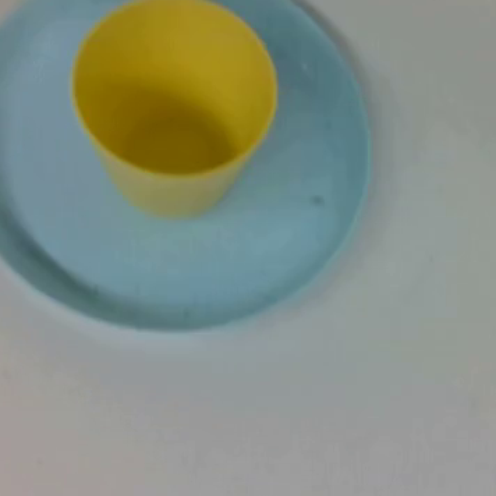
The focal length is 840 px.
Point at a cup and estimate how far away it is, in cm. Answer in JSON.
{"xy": [176, 91], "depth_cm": 40.7}
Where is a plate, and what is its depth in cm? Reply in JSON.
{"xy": [128, 268], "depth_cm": 40.7}
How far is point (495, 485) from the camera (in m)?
0.408
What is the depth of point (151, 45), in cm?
37.7
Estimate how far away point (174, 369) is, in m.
0.397
